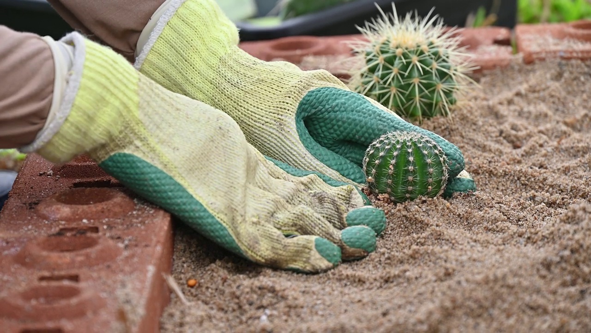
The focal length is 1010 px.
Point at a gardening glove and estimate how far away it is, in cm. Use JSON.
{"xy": [203, 169], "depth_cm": 59.5}
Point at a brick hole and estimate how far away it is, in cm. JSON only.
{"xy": [86, 204], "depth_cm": 60.6}
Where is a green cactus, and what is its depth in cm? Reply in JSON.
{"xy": [409, 65], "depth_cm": 78.3}
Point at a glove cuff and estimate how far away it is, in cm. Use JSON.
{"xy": [87, 101], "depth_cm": 56.6}
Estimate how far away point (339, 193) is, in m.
0.64
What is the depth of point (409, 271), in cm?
57.0
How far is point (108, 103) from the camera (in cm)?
57.7
